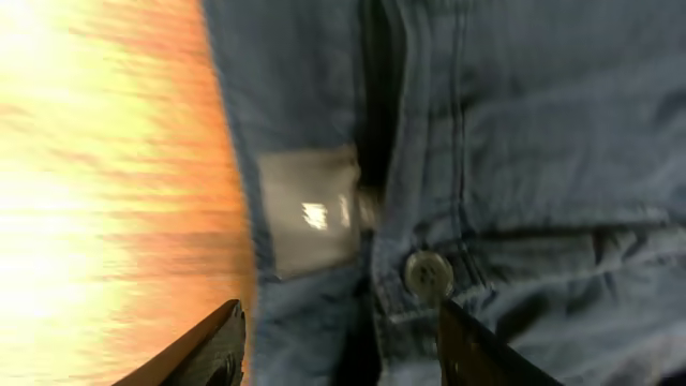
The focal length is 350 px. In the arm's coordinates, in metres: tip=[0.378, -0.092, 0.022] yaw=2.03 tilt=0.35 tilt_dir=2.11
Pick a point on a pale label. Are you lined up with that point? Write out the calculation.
Pale label: at (309, 210)
Spot straight below the gripper: (312, 258)
Error right in the image ≈ -0.001 m
Error up in the image ≈ 0.018 m
Image right, in the arm's axes = (cos(yaw), sin(yaw)) = (cos(2.03), sin(2.03)) = (-0.443, 0.896)
Image up, in the arm's axes = (-sin(yaw), cos(yaw)) = (-0.896, -0.443)
Move = error right × image right + error up × image up = -0.001 × (-0.443, 0.896) + 0.018 × (-0.896, -0.443) = (-0.016, -0.009) m
Target = tip + move = (0.378, -0.092) + (-0.016, -0.009) = (0.362, -0.101) m
Distance to move = √((-0.016)² + (-0.009)²) = 0.018 m
Lined up (within 0.02 m)? 0.018 < 0.02, so yes
